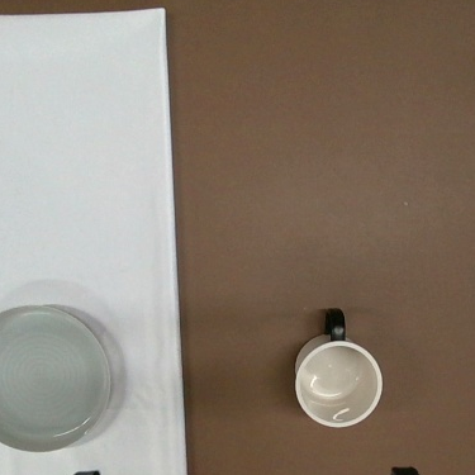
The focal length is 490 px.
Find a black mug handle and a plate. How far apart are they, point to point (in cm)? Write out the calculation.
Black mug handle: at (333, 323), depth: about 57.9 cm
Plate: at (36, 370), depth: about 61.2 cm
Difference in the image plane: about 37.5 cm
Depth difference = 61.2 - 57.9 = 3.3 cm
Distance = sqrt(difference in the image plane^2 + depth difference^2) = sqrt(37.5^2 + 3.3^2) = 37.6 cm
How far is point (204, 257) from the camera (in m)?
0.606
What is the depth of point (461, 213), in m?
0.602
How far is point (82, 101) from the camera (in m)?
0.588
